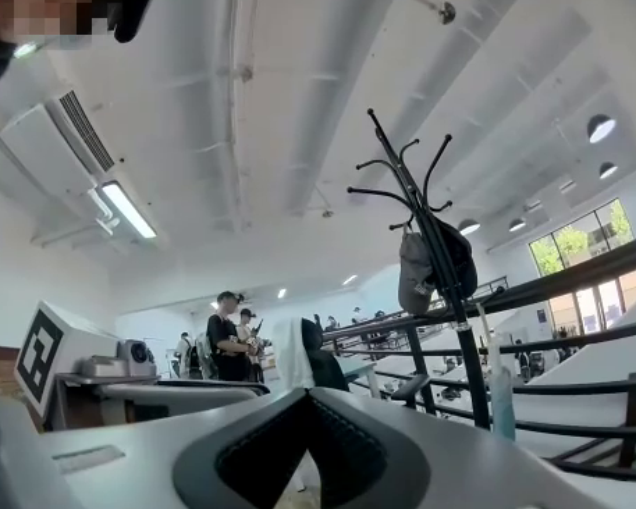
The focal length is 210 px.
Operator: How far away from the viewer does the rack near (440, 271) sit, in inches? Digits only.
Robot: 23
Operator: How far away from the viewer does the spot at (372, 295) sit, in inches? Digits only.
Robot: 214
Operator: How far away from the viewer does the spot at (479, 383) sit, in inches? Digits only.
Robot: 18
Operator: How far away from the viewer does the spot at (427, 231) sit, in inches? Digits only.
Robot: 24
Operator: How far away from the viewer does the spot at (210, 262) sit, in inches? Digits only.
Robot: 152
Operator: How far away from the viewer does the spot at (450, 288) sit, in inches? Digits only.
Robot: 22
